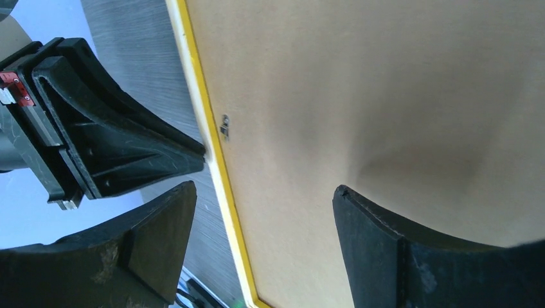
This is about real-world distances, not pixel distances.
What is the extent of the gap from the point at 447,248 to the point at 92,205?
0.59 metres

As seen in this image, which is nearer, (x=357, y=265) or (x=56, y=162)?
(x=357, y=265)

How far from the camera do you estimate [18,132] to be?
0.16 m

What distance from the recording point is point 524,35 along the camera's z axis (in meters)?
0.10

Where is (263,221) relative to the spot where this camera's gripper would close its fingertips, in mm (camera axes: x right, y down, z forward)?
(-2, 37, 91)

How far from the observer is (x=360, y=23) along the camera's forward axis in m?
0.13

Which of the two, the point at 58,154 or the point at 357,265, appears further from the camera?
the point at 58,154

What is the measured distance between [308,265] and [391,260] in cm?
14.9

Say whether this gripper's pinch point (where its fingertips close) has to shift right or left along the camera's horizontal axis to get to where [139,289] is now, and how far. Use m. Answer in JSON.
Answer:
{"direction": "left", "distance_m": 0.038}

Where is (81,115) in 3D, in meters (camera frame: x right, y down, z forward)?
(-0.119, -0.027, 0.175)

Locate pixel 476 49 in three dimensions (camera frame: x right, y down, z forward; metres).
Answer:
(0.080, -0.042, 0.105)

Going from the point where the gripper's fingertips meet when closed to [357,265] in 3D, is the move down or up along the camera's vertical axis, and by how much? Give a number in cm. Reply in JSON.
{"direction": "down", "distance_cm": 2.6}

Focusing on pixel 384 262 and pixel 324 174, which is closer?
pixel 384 262

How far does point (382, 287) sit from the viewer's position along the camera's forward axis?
0.287 feet

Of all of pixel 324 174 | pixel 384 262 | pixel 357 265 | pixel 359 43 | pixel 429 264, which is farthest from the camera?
pixel 324 174

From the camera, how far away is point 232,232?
10.47 inches

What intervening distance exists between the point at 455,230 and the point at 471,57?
80 millimetres

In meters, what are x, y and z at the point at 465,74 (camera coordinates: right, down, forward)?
(0.079, -0.033, 0.111)

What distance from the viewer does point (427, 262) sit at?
2.46 inches

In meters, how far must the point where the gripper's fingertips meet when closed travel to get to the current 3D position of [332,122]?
0.06

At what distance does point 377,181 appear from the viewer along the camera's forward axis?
15.4 centimetres

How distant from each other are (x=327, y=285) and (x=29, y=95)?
0.753ft

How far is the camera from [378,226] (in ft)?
0.29

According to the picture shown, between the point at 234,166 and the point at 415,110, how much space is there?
15.3cm

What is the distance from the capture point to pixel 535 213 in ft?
0.36

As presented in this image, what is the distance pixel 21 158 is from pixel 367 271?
0.21 metres

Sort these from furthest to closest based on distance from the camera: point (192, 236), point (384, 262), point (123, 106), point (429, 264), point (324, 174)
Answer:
point (192, 236) > point (123, 106) > point (324, 174) > point (384, 262) > point (429, 264)
